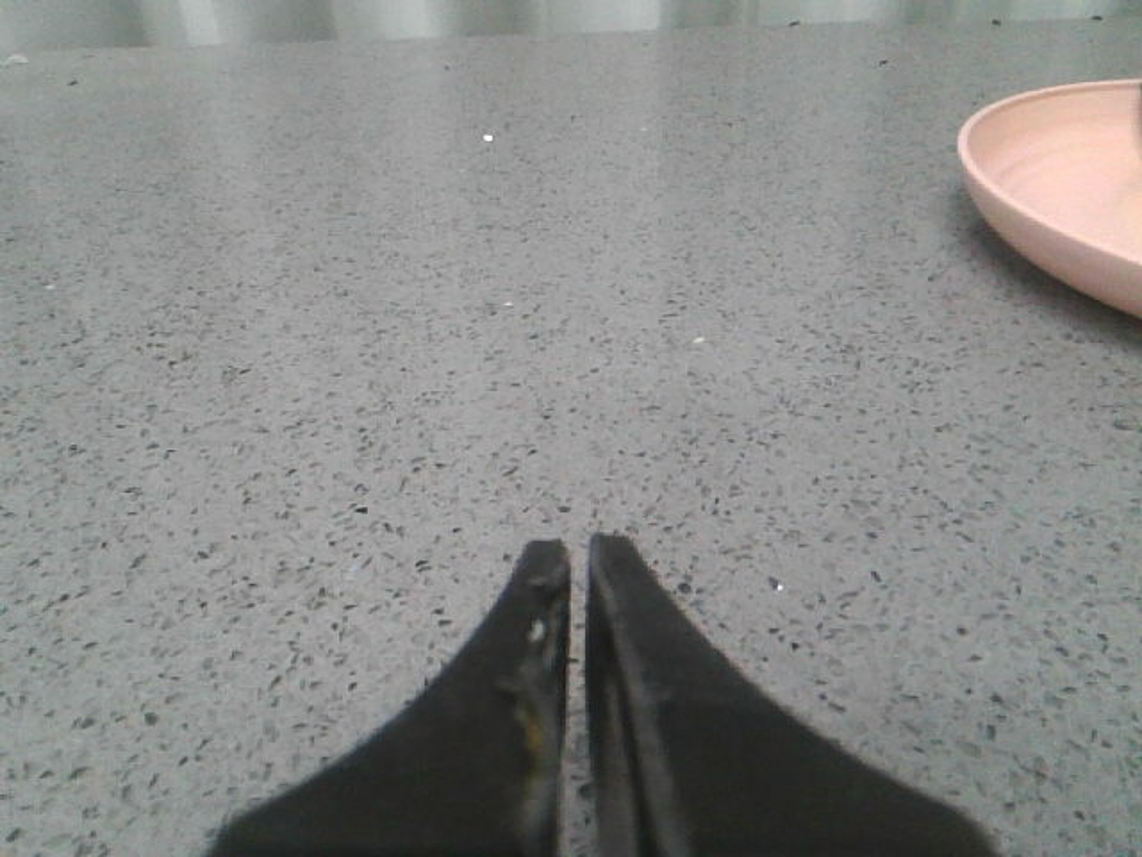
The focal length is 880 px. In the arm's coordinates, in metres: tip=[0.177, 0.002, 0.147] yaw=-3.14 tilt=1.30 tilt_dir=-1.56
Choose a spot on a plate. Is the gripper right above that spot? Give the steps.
Plate: at (1048, 156)
Where the gripper would land: (565, 815)
Offset right in the picture ~ 0.188 m
Offset up in the picture ~ 0.260 m
Picture right, in the arm's axes = (cos(yaw), sin(yaw)) = (cos(-3.14), sin(-3.14)) = (-1.000, -0.002)
Picture up, in the arm's axes = (-sin(yaw), cos(yaw)) = (0.002, -1.000)
Move = offset right * picture right + offset up * picture up = 0.188 * (-1.000, -0.002) + 0.260 * (0.002, -1.000) = (-0.187, -0.260) m
Target = tip + move = (0.177, 0.002) + (-0.187, -0.260) = (-0.010, -0.258) m
Distance to move = sqrt((-0.187)**2 + (-0.260)**2) = 0.320 m
Lined up (within 0.02 m)? 0.320 >= 0.02, so no
